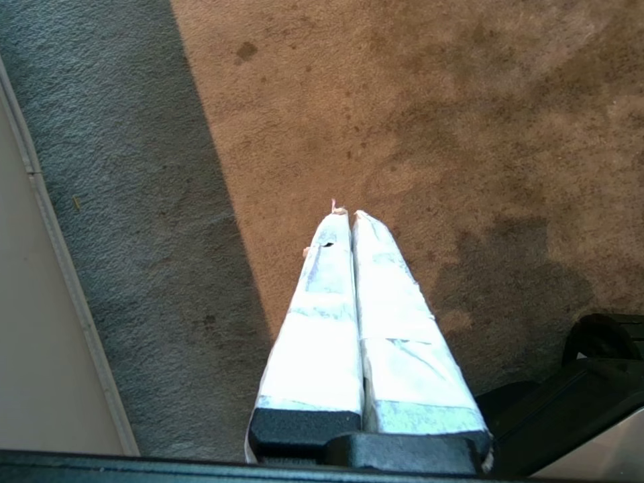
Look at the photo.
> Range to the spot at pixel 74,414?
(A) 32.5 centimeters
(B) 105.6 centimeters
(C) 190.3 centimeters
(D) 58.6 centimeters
A
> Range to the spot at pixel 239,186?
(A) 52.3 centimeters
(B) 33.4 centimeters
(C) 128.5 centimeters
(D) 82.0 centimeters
A
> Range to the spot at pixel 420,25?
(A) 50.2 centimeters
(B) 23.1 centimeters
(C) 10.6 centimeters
A
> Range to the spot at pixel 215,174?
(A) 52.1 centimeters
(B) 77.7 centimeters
A
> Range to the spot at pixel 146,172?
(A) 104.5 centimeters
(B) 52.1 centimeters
B
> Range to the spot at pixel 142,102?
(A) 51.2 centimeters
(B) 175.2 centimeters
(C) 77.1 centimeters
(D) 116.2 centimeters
A
